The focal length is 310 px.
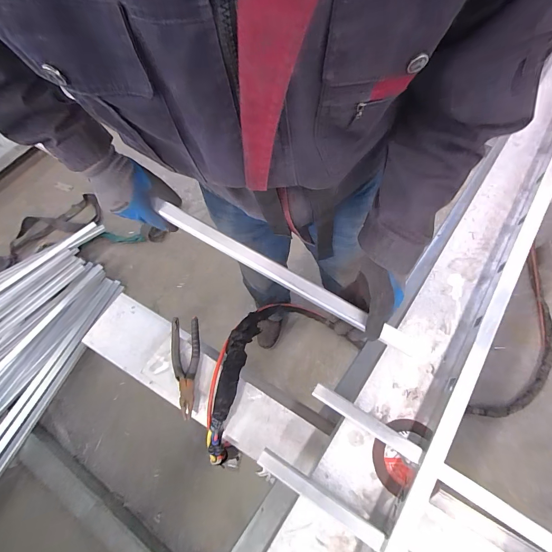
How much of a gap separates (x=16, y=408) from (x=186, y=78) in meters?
1.539

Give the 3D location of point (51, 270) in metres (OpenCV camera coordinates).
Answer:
(-1.012, -0.021, 1.462)

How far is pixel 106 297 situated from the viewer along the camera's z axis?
4.699ft

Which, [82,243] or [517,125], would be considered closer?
[517,125]

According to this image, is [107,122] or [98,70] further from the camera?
[107,122]

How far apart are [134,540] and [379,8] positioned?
4.969ft

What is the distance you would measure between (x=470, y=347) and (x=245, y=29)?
628 mm

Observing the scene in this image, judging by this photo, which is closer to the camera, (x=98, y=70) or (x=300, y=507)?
(x=98, y=70)

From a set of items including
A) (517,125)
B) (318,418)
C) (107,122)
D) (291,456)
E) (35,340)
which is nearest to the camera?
(107,122)

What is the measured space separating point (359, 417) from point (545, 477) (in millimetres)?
1071

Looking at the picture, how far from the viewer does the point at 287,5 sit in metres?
0.162

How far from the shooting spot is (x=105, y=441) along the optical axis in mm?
1280

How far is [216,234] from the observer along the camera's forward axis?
51.6 cm

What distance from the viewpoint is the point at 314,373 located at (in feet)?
4.124

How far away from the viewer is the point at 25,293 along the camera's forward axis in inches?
55.98

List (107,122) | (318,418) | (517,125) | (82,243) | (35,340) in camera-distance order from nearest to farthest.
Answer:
(107,122), (517,125), (318,418), (35,340), (82,243)

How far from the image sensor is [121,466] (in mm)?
1261

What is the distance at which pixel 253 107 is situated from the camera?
212 mm

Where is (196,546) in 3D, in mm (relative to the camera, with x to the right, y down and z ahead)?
(-275, 950, 1101)

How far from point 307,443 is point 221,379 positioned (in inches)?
8.11

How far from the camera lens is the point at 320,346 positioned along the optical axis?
4.248 feet

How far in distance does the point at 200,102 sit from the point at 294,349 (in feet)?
3.890

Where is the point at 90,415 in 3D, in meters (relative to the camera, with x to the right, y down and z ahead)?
(-0.752, 0.570, 1.304)
